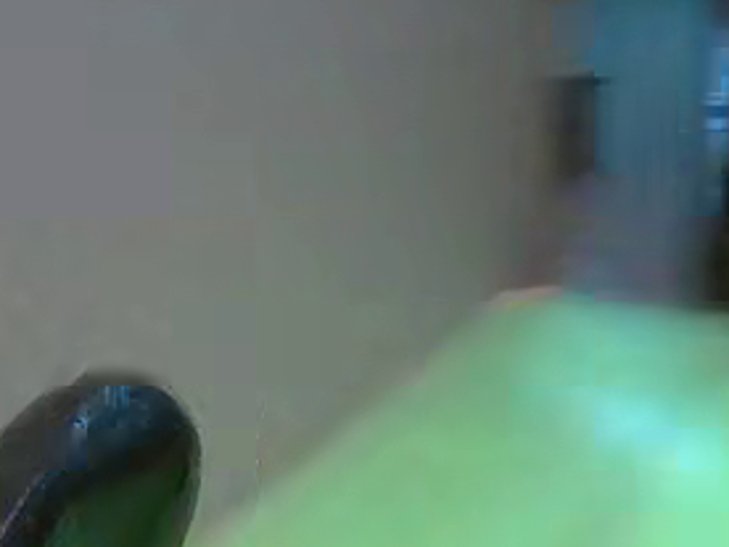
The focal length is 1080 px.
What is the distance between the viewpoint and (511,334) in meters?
0.704

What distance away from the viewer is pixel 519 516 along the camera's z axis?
1.528ft

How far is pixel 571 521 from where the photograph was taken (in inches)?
18.14

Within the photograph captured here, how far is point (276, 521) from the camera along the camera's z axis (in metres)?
0.475

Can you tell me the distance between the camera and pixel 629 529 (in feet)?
1.480

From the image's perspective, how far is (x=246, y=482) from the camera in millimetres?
484

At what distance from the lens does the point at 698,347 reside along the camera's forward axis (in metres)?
0.689

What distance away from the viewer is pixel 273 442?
0.497m

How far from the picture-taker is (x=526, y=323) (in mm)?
719
